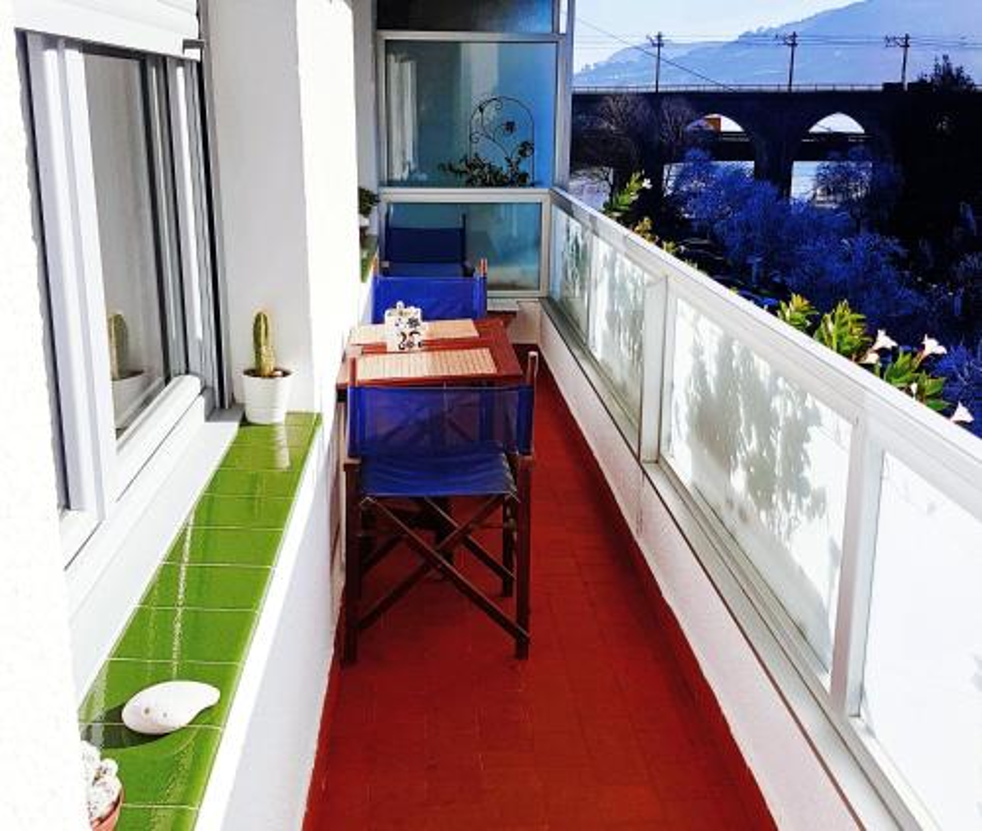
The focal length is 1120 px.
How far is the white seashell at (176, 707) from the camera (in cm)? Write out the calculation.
Opposite edges: (124, 725), (218, 688)
True span ≈ 13.6 cm
Span in pixels = √((218 − 124)² + (725 − 688)²) = 101 px
Distance from the camera = focal length × true span / span in pixels = 1120 × 13.6 / 101 = 150.8 cm
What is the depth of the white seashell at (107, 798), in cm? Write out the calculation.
Opposite edges: (117, 776), (93, 821)
True span ≈ 5.4 cm
Span in pixels = √((117 − 93)² + (821 − 776)²) = 51 px
Distance from the camera = focal length × true span / span in pixels = 1120 × 5.4 / 51 = 118.6 cm
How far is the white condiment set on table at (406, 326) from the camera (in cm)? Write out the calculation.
Opposite edges: (400, 301), (400, 351)
True span ≈ 19.2 cm
Span in pixels = 351 − 301 = 50 px
Distance from the camera = focal length × true span / span in pixels = 1120 × 19.2 / 50 = 430.1 cm
